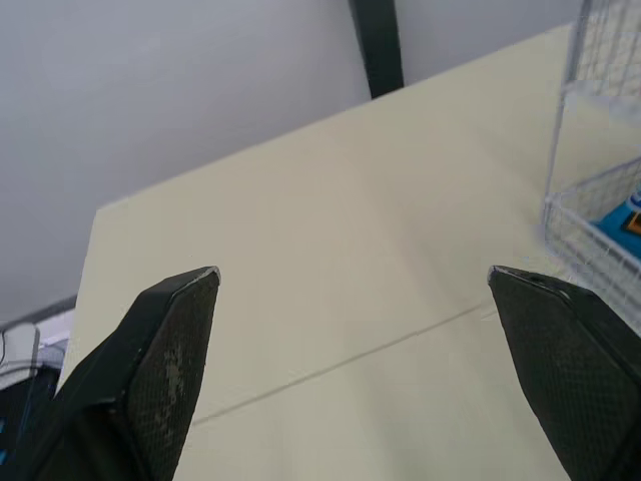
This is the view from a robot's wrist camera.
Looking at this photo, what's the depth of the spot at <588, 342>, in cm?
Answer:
Estimated at 6.5 centimetres.
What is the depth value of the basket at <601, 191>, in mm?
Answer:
Roughly 324 millimetres.
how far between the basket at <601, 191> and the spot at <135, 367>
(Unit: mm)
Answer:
Close to 377 millimetres.
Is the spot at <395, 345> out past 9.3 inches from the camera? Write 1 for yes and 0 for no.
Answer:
1
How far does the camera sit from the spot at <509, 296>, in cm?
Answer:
It's about 9.3 centimetres away.
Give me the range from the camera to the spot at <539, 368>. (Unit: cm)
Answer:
It's about 8.0 centimetres away.
